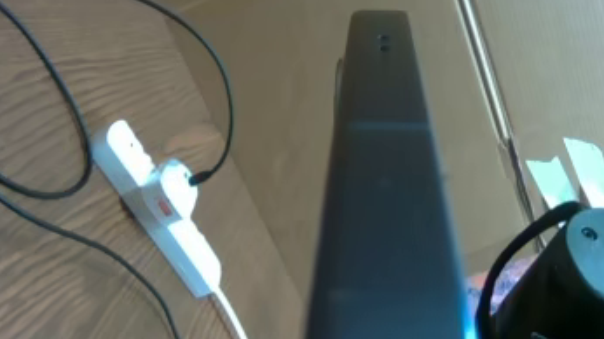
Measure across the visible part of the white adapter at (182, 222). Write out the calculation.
Actual size ~ 20.2 cm
Opposite edges: (112, 125), (221, 275)
Size in pixels = sqrt((221 - 112)**2 + (275 - 125)**2) = 185 px
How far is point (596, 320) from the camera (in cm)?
20.0
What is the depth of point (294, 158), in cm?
95.6
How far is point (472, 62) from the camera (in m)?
0.89
